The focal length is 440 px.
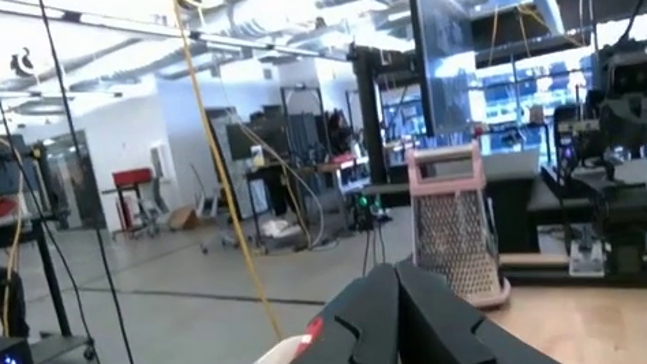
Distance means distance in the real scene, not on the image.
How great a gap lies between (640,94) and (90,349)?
10.594ft

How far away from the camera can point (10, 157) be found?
2471mm

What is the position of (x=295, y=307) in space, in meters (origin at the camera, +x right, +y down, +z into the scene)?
(-0.207, 0.942, 3.288)

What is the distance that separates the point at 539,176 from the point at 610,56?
779 millimetres

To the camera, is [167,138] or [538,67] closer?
[538,67]

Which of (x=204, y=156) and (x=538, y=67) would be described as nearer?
(x=538, y=67)

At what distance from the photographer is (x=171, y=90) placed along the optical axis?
6200mm

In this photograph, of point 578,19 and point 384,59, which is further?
point 578,19

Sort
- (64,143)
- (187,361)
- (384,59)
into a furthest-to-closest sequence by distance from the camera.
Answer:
(64,143) > (187,361) > (384,59)

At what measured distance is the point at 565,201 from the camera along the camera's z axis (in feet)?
3.37

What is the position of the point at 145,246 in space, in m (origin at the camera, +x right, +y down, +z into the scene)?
(-2.400, 0.873, 6.064)

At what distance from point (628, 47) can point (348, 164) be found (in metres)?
4.80

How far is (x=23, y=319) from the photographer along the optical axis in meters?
2.77

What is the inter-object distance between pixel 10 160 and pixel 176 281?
7.556ft

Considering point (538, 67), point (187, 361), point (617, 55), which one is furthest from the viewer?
point (538, 67)

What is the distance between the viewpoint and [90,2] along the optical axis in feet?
16.32

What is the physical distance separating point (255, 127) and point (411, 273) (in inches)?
215.08

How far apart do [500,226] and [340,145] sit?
178.56 inches

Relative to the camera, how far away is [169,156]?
621.9cm

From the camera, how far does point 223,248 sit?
5646 millimetres

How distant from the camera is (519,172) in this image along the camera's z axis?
3.538 ft

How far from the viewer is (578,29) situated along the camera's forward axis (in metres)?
4.77

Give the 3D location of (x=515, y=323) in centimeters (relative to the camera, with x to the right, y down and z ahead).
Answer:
(27.4, 20.3, 60.6)
